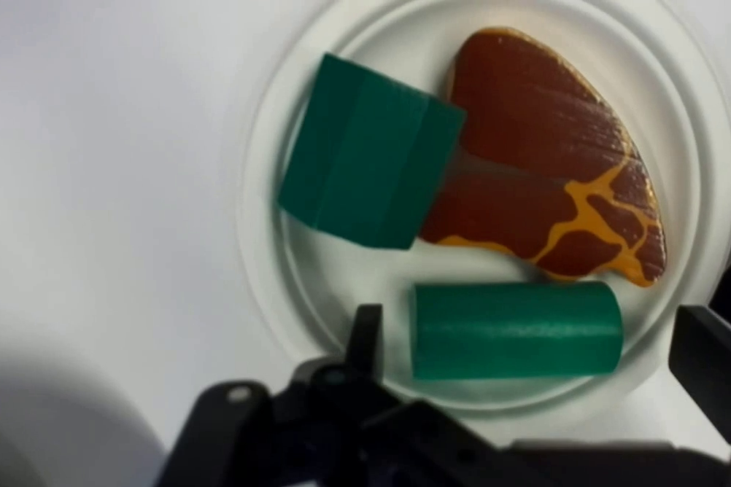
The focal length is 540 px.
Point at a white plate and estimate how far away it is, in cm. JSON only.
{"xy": [718, 138], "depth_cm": 17.1}
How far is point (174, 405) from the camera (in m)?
0.178
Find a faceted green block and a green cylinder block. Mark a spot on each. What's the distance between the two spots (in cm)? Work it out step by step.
Faceted green block: pixel (373, 153), depth ≈ 13.7 cm
Green cylinder block: pixel (516, 330), depth ≈ 16.3 cm
Offset across the image ≈ 6.4 cm
Depth offset = 16.3 - 13.7 = 2.6 cm
Distance = √(offset across the image² + depth offset²) = √(6.4² + 2.6²) = 6.9 cm
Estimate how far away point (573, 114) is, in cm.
16.1
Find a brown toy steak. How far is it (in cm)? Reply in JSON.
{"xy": [539, 161], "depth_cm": 16.3}
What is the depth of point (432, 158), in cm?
14.4
